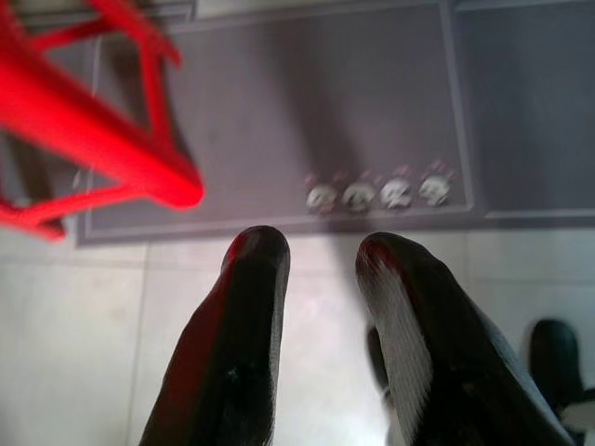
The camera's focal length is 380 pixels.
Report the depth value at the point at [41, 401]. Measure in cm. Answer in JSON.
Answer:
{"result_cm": 68.6}
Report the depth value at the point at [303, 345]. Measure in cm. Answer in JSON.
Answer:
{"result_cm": 64.2}
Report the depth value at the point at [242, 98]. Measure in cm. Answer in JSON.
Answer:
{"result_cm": 70.9}
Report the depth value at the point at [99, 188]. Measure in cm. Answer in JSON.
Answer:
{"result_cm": 72.5}
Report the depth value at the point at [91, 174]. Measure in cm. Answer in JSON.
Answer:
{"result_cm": 73.2}
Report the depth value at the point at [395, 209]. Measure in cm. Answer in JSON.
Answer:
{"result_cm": 64.8}
